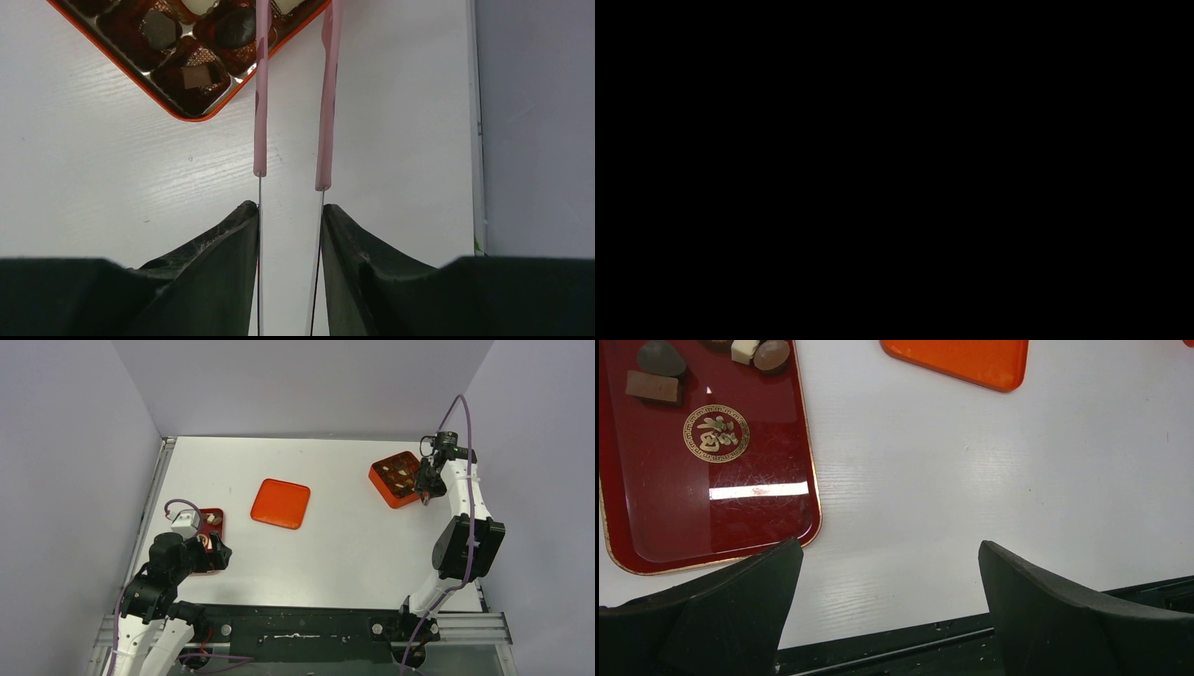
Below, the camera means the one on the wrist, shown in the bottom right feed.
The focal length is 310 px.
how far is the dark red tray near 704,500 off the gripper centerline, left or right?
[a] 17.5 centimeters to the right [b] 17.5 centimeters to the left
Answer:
[b]
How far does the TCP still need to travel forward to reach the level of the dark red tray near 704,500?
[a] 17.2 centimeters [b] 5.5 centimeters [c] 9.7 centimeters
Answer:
[c]
